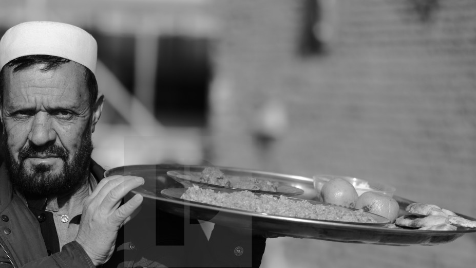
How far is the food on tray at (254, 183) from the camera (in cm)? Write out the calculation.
Edges: (200, 173), (277, 191)
Physical size ≈ 12.5 cm
Size in the image = √((277 − 200)² + (191 − 173)²) = 79 px
Focal length ≈ 3180 px
Depth = focal length × physical size ÷ size in the image = 3180 × 12.5 ÷ 79 = 503.2 cm
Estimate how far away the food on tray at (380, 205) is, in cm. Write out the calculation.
Edges: (358, 197), (399, 213)
Physical size ≈ 6.8 cm
Size in the image = √((399 − 358)² + (213 − 197)²) = 44 px
Depth = focal length × physical size ÷ size in the image = 3180 × 6.8 ÷ 44 = 491.5 cm
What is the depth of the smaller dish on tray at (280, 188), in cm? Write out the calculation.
Edges: (167, 173), (303, 191)
Physical size ≈ 21.9 cm
Size in the image = √((303 − 167)² + (191 − 173)²) = 137 px
Depth = focal length × physical size ÷ size in the image = 3180 × 21.9 ÷ 137 = 508.3 cm
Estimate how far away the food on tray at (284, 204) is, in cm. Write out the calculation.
Edges: (182, 193), (387, 220)
Physical size ≈ 31.6 cm
Size in the image = √((387 − 182)² + (220 − 193)²) = 207 px
Depth = focal length × physical size ÷ size in the image = 3180 × 31.6 ÷ 207 = 485.4 cm
